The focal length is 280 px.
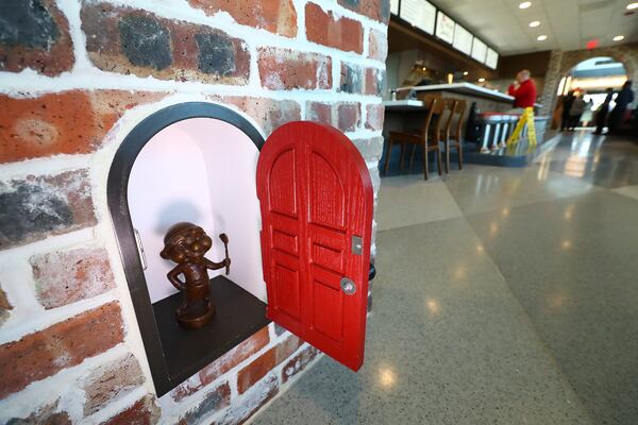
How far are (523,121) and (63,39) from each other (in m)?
5.53

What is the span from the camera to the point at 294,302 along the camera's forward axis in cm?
64

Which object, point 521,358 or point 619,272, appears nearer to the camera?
point 521,358

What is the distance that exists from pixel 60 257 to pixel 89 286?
63mm

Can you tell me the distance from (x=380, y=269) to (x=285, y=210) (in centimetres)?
100

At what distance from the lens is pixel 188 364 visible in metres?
0.58

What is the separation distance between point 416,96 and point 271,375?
14.0ft

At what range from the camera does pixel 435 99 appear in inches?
111

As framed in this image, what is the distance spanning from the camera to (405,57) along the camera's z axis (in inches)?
202

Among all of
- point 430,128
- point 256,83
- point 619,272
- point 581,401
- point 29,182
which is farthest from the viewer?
point 430,128

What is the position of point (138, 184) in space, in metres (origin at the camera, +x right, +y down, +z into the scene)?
(-0.52, -0.08, 0.79)

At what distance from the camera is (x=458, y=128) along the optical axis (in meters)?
3.70

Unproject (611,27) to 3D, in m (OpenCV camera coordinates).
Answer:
(6.58, -4.16, 6.18)

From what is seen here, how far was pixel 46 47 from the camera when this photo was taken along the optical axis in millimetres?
337

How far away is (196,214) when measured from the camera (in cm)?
92

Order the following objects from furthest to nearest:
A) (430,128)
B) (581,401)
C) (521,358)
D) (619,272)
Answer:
(430,128) → (619,272) → (521,358) → (581,401)

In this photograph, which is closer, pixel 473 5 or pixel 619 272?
pixel 619 272

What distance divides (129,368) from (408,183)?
120 inches

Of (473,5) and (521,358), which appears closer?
(521,358)

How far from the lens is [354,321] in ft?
1.71

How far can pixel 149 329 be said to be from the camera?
500 millimetres

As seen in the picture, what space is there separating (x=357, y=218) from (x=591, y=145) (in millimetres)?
8649

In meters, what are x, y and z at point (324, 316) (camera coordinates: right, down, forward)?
(0.01, 0.22, 0.58)
